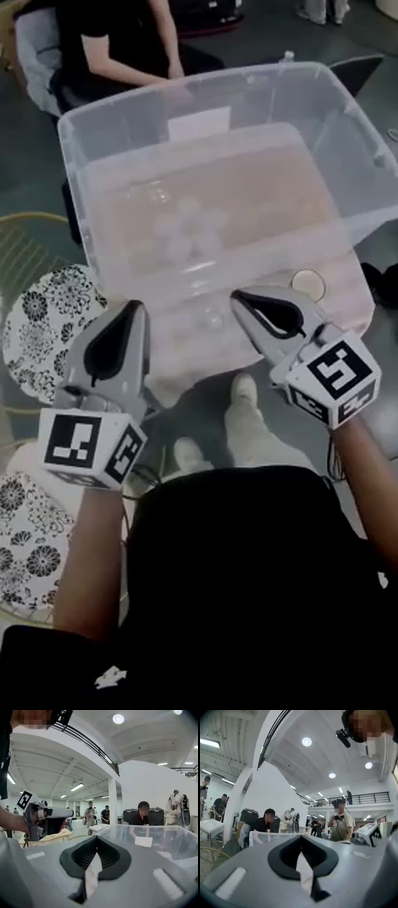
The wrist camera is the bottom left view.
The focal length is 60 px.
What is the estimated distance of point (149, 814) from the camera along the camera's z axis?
156.0 centimetres

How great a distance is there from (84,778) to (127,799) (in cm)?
227.6

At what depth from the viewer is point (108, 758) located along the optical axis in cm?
235.3

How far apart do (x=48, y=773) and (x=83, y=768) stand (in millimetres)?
1474

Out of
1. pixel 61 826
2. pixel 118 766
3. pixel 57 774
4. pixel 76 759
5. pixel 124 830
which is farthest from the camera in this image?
pixel 118 766

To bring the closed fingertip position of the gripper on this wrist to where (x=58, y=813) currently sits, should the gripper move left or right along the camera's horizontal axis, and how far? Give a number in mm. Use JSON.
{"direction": "left", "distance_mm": 104}

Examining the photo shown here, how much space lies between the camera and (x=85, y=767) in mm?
1826

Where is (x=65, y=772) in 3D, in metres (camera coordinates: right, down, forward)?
(-1.182, -1.288, 1.688)

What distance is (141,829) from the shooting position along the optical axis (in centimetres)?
44.1

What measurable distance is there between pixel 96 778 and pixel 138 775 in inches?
80.69

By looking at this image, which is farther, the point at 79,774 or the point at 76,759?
the point at 79,774

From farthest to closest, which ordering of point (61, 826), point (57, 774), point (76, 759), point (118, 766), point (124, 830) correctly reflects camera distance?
point (118, 766) > point (57, 774) > point (76, 759) > point (124, 830) > point (61, 826)

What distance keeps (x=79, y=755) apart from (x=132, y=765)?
105.86 inches

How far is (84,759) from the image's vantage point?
1.184 metres

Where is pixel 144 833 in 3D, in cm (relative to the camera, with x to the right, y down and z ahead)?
(40.2, 21.9, 41.8)

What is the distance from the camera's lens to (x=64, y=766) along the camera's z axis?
1574mm

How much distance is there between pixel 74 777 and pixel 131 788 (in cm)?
270.9

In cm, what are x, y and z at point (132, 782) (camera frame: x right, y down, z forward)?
(159.3, -124.3, 242.0)

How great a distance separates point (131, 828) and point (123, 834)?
4.18 inches

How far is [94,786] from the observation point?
3.336 meters

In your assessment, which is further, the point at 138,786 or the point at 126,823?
the point at 138,786

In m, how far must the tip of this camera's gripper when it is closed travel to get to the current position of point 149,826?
0.547

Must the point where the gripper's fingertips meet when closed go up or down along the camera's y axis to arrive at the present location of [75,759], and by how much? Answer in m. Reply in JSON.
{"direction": "up", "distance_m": 1.447}

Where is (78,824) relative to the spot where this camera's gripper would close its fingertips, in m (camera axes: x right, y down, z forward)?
(-1.504, 1.090, 3.887)

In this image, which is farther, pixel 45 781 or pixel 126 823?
pixel 45 781

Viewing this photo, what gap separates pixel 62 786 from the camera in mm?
3079

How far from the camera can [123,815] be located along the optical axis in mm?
2092
